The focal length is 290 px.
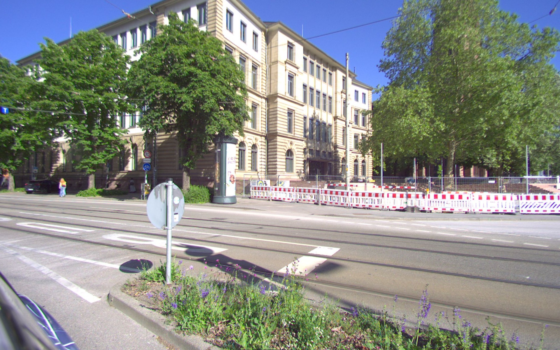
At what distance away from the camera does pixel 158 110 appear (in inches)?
691

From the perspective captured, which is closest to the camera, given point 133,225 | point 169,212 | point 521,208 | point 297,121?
point 133,225

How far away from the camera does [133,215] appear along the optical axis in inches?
510

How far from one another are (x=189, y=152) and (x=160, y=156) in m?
11.4

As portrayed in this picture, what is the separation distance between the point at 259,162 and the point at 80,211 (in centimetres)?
2117

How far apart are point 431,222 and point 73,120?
1072 inches

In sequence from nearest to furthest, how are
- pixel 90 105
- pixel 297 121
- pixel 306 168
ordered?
pixel 90 105, pixel 297 121, pixel 306 168

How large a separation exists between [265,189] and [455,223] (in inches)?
542

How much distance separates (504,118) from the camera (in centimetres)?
2613

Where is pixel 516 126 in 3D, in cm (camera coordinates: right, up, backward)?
(2108, 404, -2549)

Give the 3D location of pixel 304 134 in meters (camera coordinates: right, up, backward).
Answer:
(4.00, 5.32, -39.98)

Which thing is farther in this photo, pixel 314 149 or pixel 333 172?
pixel 333 172

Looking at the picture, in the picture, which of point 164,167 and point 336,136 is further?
point 336,136

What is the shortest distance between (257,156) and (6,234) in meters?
26.6

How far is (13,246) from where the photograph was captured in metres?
6.71

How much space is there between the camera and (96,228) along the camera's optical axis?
30.5 ft

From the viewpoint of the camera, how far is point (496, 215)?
14668mm

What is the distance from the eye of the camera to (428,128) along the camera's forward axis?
25.3m

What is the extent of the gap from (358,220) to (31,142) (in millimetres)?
42899

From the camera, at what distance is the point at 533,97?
2371 centimetres

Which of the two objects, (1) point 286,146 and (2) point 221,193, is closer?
(2) point 221,193

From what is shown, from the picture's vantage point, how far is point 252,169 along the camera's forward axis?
33.3 metres

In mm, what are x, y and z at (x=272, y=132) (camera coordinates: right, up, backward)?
(-414, 4774, -34374)
